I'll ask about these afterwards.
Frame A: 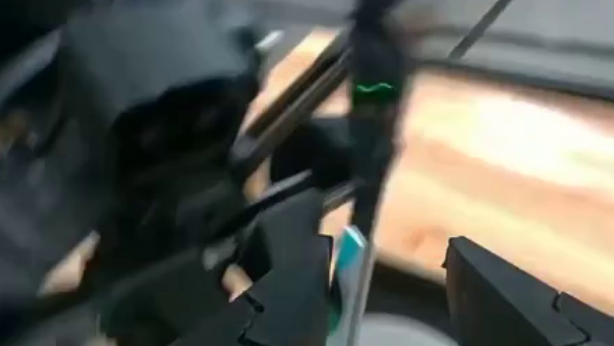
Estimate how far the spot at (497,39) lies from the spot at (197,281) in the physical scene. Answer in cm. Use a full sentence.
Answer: The Euclidean distance from the spot at (197,281) to the spot at (497,39) measures 219 cm.
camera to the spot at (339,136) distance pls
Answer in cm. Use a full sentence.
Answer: From the lens, the spot at (339,136) is about 19 cm away.
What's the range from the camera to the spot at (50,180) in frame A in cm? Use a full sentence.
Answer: The camera sees the spot at (50,180) in frame A at a depth of 18 cm.
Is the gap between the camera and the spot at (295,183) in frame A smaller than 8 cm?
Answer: no
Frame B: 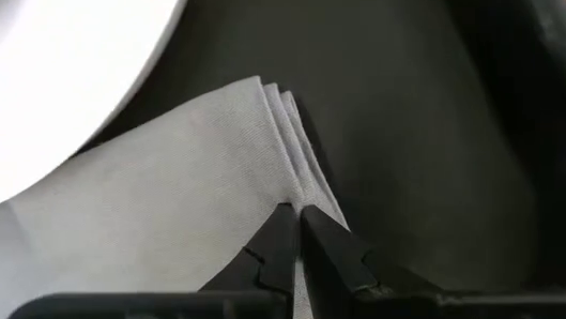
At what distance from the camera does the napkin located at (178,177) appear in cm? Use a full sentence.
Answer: In camera coordinates, the napkin located at (178,177) has a depth of 12 cm.
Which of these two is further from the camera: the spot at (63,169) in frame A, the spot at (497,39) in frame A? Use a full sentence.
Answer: Between the spot at (63,169) in frame A and the spot at (497,39) in frame A, the greater distance from the camera belongs to the spot at (497,39) in frame A.
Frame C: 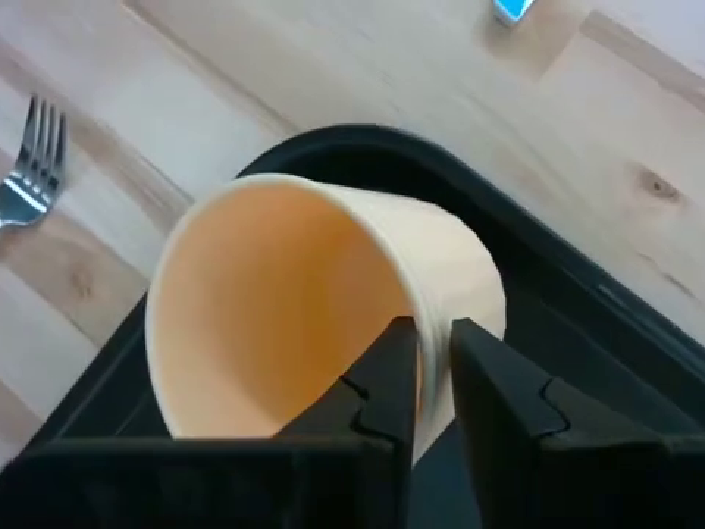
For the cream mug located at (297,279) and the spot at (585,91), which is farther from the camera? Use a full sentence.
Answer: Between the cream mug located at (297,279) and the spot at (585,91), the more distant from the lens is the spot at (585,91).
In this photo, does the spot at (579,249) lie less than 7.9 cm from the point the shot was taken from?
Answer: no
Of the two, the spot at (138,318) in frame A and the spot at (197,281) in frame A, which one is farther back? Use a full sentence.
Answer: From the camera's viewpoint, the farther of the spot at (138,318) in frame A and the spot at (197,281) in frame A is the spot at (197,281) in frame A.
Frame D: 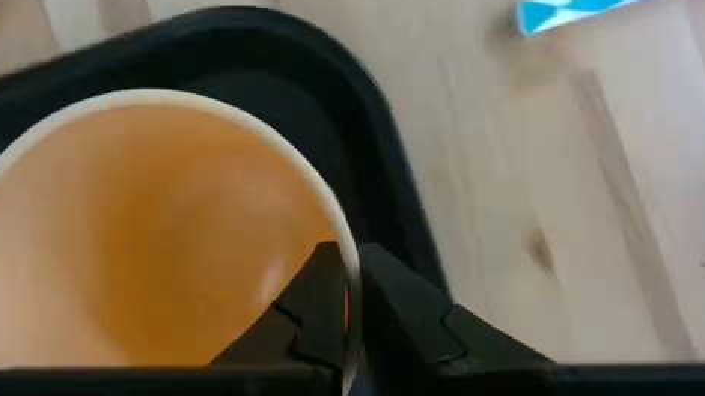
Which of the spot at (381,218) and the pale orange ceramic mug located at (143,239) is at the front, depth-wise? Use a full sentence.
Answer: Of the spot at (381,218) and the pale orange ceramic mug located at (143,239), the lower depth value goes to the pale orange ceramic mug located at (143,239).
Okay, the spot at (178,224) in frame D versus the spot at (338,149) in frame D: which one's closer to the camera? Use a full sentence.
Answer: Out of the spot at (178,224) in frame D and the spot at (338,149) in frame D, closest to the camera is the spot at (178,224) in frame D.
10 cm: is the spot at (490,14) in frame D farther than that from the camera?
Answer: yes
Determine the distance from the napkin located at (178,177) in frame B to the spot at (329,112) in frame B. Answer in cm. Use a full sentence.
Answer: Measured point to point, the napkin located at (178,177) in frame B and the spot at (329,112) in frame B are 6 cm apart.
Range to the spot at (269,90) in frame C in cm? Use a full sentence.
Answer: The spot at (269,90) in frame C appears at a camera distance of 23 cm.
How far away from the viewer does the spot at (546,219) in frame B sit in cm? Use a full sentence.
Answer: The camera sees the spot at (546,219) in frame B at a depth of 11 cm.
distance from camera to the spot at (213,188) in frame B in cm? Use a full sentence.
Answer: The camera sees the spot at (213,188) in frame B at a depth of 12 cm.
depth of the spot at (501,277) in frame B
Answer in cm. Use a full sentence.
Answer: The distance from the camera to the spot at (501,277) in frame B is 11 cm.
